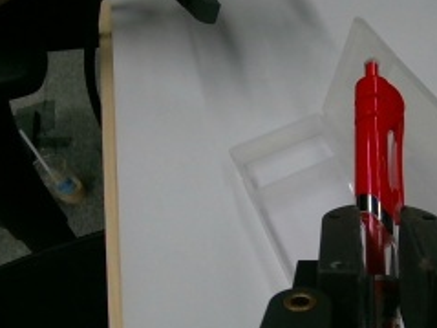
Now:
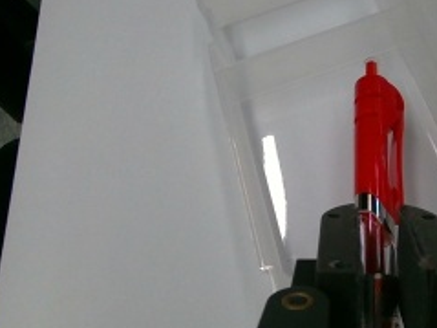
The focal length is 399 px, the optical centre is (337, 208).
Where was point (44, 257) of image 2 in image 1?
[148, 312]
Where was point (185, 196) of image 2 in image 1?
[234, 265]
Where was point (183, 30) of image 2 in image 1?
[215, 168]
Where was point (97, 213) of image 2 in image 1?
[179, 282]
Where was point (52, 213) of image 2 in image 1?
[147, 286]
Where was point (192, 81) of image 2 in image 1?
[226, 198]
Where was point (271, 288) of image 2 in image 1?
hidden
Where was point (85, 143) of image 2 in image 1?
[162, 241]
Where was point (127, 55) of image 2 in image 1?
[180, 186]
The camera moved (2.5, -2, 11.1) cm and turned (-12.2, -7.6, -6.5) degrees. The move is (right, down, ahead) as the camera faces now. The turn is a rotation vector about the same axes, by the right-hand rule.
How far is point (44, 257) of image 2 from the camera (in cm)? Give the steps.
In image 1: (148, 312)
Lens distortion: small
Corrected for the turn = (148, 312) rotated by (12.2, 7.6, 6.5) degrees = (208, 205)
Parallax in x = 208 - 44 = 164 px
Pixels from centre = 208 - 337 = -129 px
Depth = (focal length * move right - pixels from centre * move ahead) / parallax = (399 * 2.5 - (-129) * 11.1) / 164 = (997.5 - (-1431.9)) / 164 = 2429.4 / 164 = 14.8 cm
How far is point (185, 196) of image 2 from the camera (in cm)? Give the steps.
In image 1: (234, 265)
Lens distortion: small
Corrected for the turn = (234, 265) rotated by (12.2, 7.6, 6.5) degrees = (289, 171)
Parallax in x = 289 - 185 = 104 px
Pixels from centre = 289 - 337 = -48 px
Depth = (focal length * move right - pixels from centre * move ahead) / parallax = (399 * 2.5 - (-48) * 11.1) / 104 = (997.5 - (-532.8)) / 104 = 1530.3 / 104 = 14.7 cm
